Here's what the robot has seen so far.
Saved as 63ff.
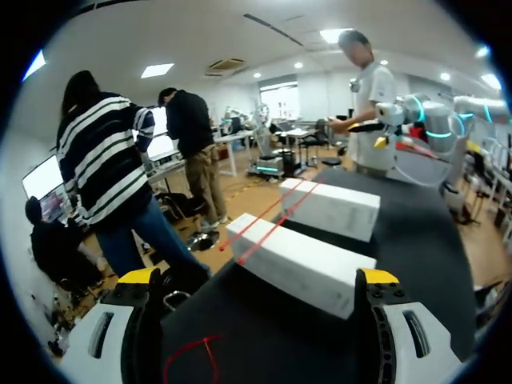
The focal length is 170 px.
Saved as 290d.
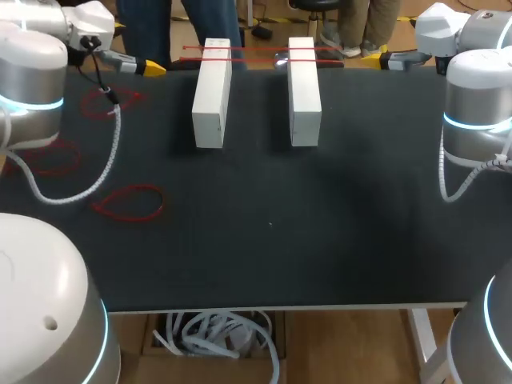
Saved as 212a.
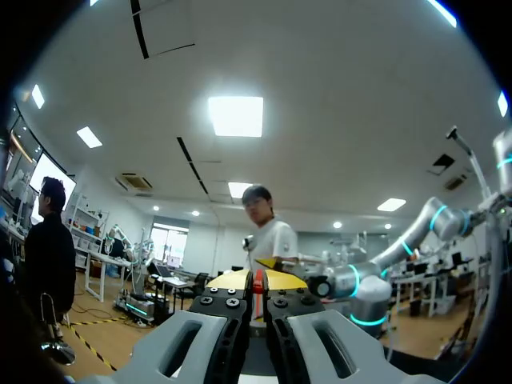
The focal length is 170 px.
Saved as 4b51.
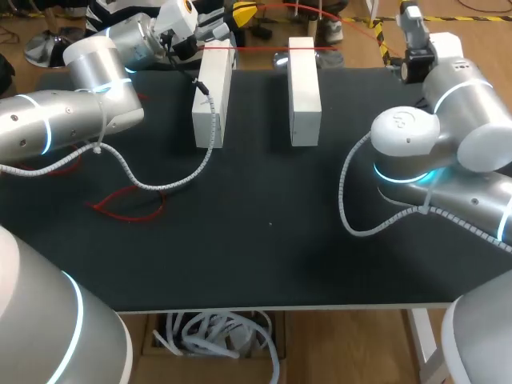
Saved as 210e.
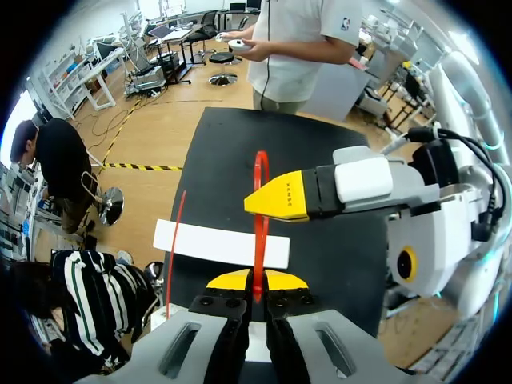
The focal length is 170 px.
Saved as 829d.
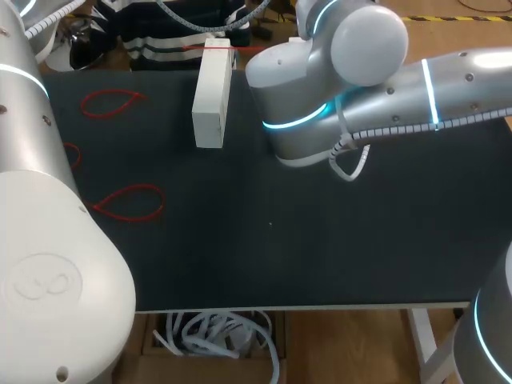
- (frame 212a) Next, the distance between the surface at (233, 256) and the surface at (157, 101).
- ~14.1 ft
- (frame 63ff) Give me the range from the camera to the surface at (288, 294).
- ~0.9 ft
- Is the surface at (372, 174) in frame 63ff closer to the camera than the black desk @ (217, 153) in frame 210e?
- no
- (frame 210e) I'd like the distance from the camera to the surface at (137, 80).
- ~4.6 ft
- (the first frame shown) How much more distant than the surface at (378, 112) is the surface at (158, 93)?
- ~10.6 ft
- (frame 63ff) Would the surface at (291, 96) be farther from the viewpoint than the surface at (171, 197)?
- yes
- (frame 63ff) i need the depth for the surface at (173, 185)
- ~11.0 ft
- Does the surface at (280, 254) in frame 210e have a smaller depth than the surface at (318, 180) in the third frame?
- yes
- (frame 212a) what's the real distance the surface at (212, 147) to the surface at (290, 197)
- ~6.2 ft
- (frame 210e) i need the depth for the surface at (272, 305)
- ~0.2 ft
